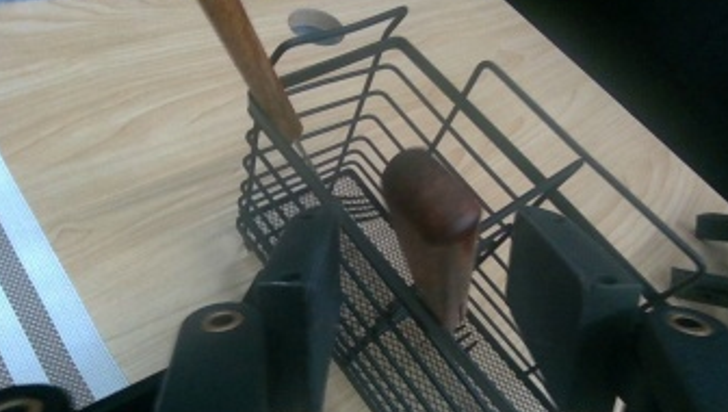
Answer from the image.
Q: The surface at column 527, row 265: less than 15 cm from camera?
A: Yes.
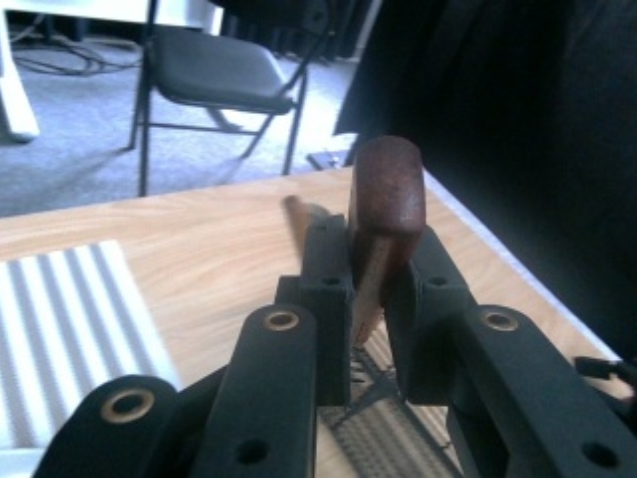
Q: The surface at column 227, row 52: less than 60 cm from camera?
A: No.
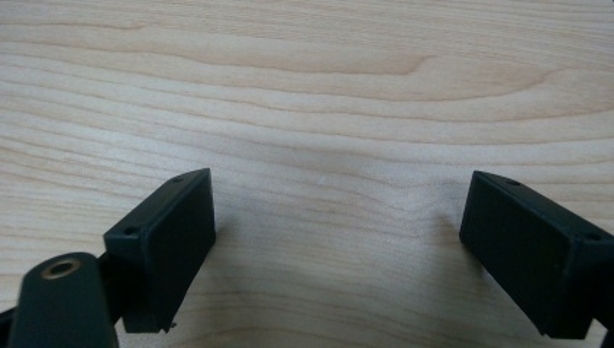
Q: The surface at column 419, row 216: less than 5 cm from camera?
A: No.
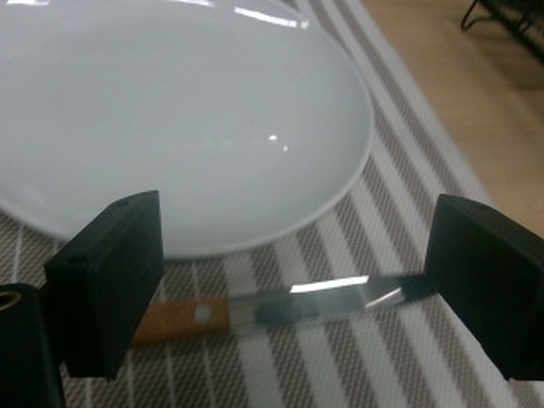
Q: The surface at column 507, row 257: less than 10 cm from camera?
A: Yes.
